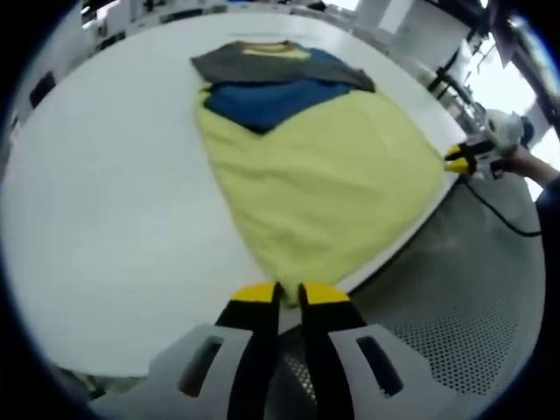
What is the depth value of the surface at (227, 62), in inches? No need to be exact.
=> 9 inches
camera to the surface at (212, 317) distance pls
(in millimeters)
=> 101 millimeters
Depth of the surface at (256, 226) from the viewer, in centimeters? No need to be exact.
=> 13 centimeters
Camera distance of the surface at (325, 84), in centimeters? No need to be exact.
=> 24 centimeters
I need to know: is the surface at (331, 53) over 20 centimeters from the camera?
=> yes
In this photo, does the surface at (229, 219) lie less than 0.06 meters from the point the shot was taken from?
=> no
